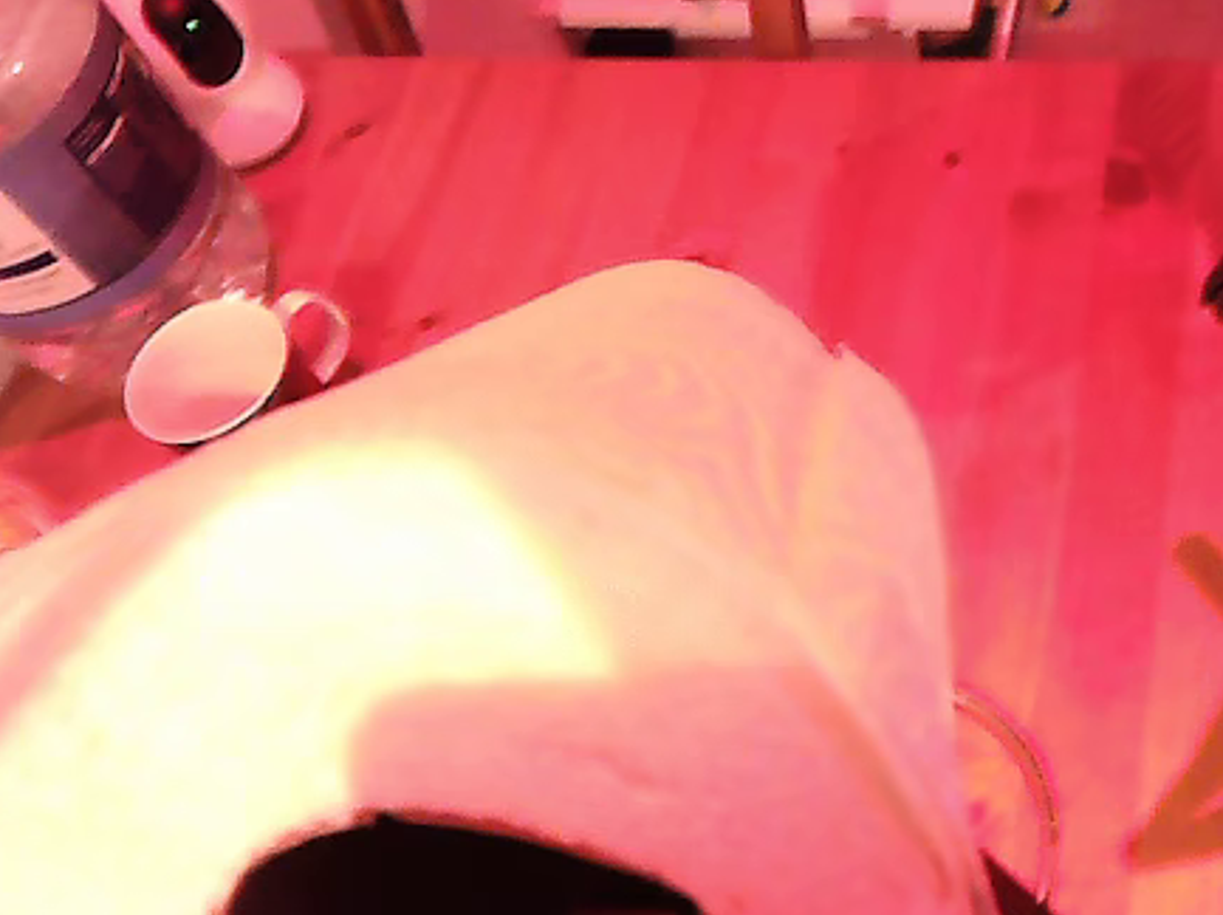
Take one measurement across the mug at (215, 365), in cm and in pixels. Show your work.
Real span ≈ 11.4 cm
Edge pixels: (126, 407), (341, 307)
Apparent span = √((341 − 126)² + (407 − 307)²) = 237 px
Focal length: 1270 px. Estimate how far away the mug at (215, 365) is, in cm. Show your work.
Distance from the camera = focal length × real span / apparent span = 1270 × 11.4 / 237 = 61.1 cm
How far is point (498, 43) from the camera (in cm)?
106.6
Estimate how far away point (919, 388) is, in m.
0.625
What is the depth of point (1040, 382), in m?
0.613
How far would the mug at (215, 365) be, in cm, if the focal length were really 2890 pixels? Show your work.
Distance from the camera = focal length × real span / apparent span = 2890 × 11.4 / 237 = 139.0 cm
